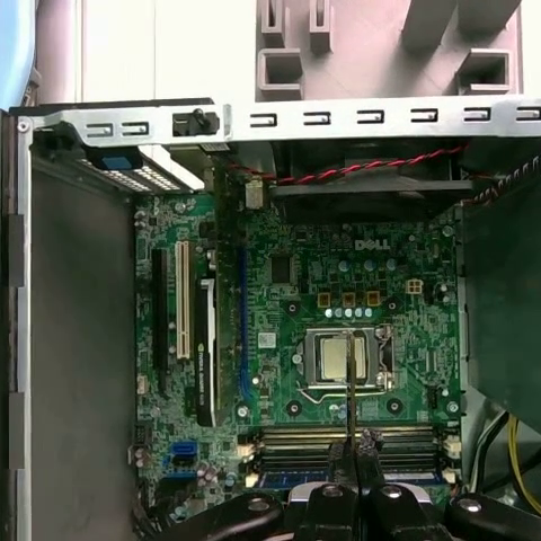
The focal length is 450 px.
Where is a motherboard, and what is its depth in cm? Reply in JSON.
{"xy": [258, 303], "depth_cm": 33.9}
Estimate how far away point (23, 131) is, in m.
0.190
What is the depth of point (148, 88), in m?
0.358
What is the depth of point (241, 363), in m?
0.323
